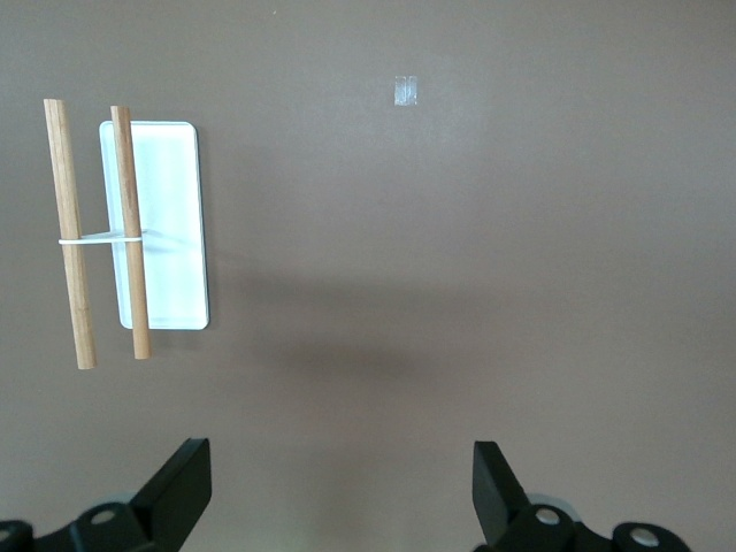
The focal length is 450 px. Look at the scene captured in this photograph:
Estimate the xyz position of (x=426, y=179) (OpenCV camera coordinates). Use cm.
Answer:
(6.2, -11.4, 50.5)

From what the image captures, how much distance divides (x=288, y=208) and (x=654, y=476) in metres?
0.579

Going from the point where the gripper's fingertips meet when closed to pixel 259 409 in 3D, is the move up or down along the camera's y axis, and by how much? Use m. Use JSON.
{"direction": "down", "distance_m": 0.101}

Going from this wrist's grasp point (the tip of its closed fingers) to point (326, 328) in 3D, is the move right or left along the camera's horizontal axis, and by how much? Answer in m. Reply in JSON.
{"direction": "left", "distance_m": 0.045}

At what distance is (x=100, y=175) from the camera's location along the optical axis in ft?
1.664

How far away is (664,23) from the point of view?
0.470 metres

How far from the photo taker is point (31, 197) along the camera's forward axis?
1.681 feet

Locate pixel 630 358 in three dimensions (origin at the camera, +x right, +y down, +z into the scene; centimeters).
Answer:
(31.9, 9.5, 54.5)

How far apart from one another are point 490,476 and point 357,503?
52.4 cm

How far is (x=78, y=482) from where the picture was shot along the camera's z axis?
1.923 feet

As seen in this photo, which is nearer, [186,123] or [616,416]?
[186,123]

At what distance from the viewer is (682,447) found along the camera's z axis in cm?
56.8

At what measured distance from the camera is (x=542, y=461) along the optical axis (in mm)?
573

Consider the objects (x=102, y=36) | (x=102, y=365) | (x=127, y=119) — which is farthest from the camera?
(x=102, y=365)

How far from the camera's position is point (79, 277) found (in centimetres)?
40.1

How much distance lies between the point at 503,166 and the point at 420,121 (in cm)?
10.6

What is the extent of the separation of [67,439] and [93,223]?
0.288m

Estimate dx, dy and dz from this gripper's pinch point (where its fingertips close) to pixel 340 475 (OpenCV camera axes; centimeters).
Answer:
(-3.0, 19.2, 41.6)

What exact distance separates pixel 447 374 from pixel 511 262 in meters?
0.156

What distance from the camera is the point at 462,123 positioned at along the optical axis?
492 mm

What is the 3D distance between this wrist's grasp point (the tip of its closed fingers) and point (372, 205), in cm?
37.8

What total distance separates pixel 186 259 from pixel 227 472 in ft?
0.930

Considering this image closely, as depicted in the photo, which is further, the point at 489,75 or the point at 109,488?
the point at 109,488

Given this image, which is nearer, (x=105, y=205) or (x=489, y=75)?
(x=489, y=75)

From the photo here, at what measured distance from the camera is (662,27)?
0.471m

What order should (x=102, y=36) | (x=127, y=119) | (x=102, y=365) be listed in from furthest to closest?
1. (x=102, y=365)
2. (x=102, y=36)
3. (x=127, y=119)

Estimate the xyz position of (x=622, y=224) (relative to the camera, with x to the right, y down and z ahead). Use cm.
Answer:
(29.1, -6.5, 51.2)
